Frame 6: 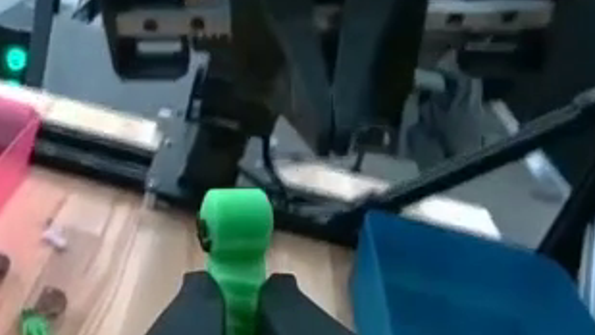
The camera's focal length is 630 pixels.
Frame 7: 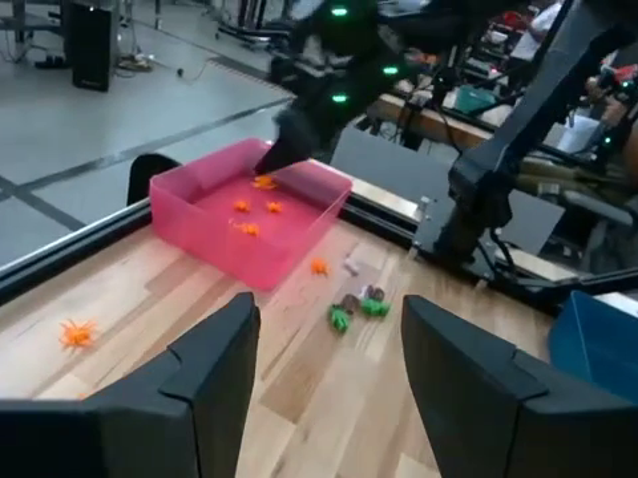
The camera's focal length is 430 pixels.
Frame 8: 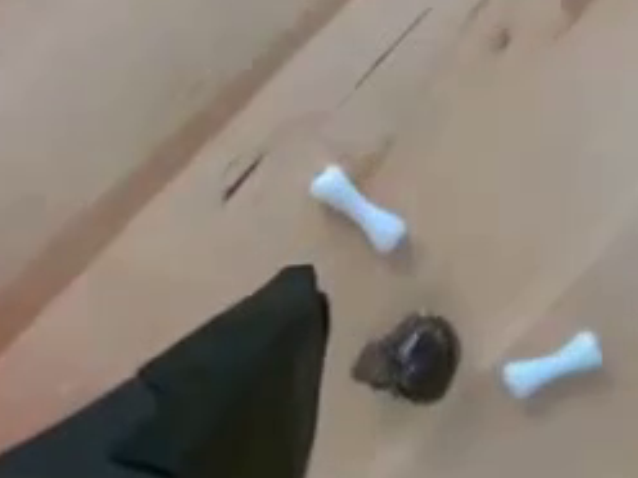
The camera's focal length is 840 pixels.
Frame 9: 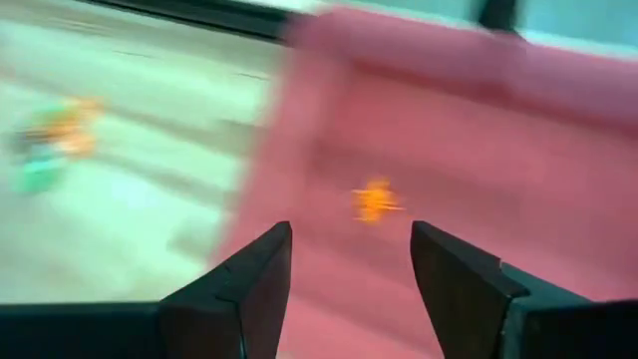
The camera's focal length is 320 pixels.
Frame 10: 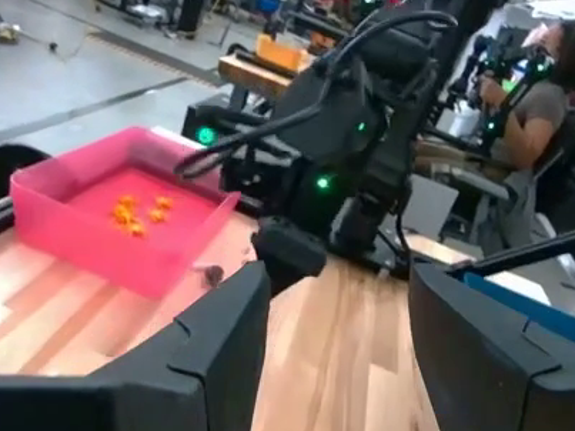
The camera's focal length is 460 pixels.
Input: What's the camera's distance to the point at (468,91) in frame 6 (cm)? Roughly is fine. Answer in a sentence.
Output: The camera is separated from the point at (468,91) in frame 6 by 197 centimeters.
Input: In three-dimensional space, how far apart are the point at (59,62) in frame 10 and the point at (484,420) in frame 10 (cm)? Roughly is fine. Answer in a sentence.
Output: The actual distance between the point at (59,62) in frame 10 and the point at (484,420) in frame 10 is close to 427 centimeters.
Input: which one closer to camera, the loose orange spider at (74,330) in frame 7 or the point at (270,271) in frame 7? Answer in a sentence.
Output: Measured from the camera, the closer of the loose orange spider at (74,330) in frame 7 and the point at (270,271) in frame 7 is the loose orange spider at (74,330) in frame 7.
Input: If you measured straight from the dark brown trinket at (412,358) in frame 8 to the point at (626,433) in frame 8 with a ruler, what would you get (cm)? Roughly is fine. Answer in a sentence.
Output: Measured in 3D, the distance from the dark brown trinket at (412,358) in frame 8 to the point at (626,433) in frame 8 is 6 centimeters.
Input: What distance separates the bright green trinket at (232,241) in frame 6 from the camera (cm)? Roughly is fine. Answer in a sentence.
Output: The camera sees the bright green trinket at (232,241) in frame 6 at a depth of 10 centimeters.
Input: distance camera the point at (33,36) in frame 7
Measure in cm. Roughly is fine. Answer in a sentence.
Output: Looking through the camera, the point at (33,36) in frame 7 is about 344 centimeters away.
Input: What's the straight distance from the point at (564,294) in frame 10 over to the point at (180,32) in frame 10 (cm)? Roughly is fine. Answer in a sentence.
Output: The straight-line distance between the point at (564,294) in frame 10 and the point at (180,32) in frame 10 is 512 centimeters.
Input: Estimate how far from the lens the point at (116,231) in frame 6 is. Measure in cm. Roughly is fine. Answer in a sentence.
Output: Measured from the camera, the point at (116,231) in frame 6 is 56 centimeters away.
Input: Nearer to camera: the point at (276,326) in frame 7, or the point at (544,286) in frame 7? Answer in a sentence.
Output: In the comparison between the point at (276,326) in frame 7 and the point at (544,286) in frame 7, the closer to the camera is the point at (276,326) in frame 7.
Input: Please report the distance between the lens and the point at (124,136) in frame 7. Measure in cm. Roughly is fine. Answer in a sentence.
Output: From where the picture was taken, the point at (124,136) in frame 7 is about 267 centimeters away.
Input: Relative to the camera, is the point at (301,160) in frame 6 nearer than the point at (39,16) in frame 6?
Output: yes
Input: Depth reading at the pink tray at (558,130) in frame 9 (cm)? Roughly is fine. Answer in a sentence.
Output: The pink tray at (558,130) in frame 9 appears at a camera distance of 20 centimeters.
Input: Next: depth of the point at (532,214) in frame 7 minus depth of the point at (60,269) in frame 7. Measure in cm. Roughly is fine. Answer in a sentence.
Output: The distance from the camera to the point at (532,214) in frame 7 minus the distance to the point at (60,269) in frame 7 comes out to 113 centimeters.
